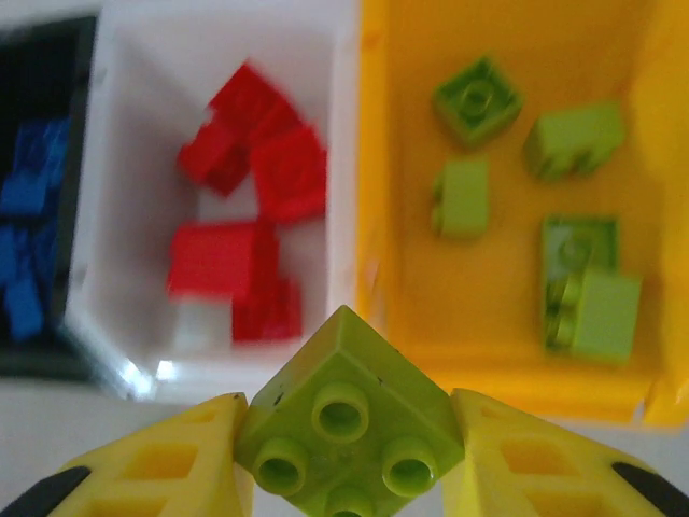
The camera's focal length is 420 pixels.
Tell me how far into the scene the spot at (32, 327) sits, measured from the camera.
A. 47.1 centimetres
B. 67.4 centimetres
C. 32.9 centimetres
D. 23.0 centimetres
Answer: D. 23.0 centimetres
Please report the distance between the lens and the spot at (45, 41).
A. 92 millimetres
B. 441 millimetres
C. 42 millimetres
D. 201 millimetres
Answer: D. 201 millimetres
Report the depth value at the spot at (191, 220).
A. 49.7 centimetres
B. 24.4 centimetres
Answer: B. 24.4 centimetres
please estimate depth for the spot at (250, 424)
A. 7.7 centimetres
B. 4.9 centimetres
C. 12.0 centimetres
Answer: A. 7.7 centimetres
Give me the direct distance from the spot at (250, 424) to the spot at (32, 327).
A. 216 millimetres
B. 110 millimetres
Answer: A. 216 millimetres
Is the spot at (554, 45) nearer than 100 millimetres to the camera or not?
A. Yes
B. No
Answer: B. No
